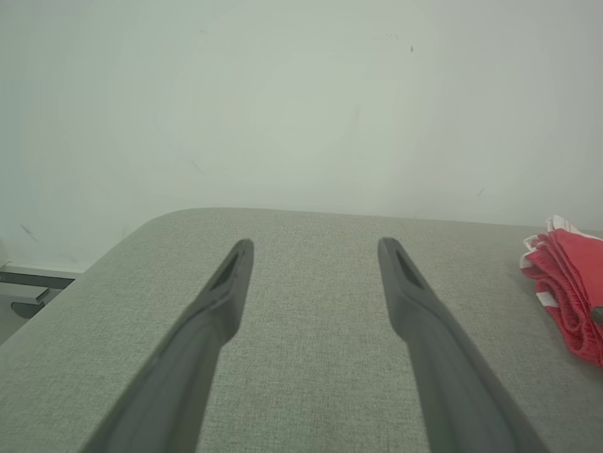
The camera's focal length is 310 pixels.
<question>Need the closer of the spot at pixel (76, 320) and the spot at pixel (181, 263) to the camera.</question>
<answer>spot at pixel (76, 320)</answer>
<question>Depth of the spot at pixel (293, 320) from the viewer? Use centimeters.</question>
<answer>26.3</answer>
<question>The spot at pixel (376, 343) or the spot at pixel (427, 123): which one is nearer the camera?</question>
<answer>spot at pixel (376, 343)</answer>
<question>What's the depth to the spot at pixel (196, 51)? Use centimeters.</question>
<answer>54.3</answer>
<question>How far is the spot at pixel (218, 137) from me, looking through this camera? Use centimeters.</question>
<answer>60.1</answer>
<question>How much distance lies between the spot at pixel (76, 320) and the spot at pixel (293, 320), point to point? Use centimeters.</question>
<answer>20.3</answer>
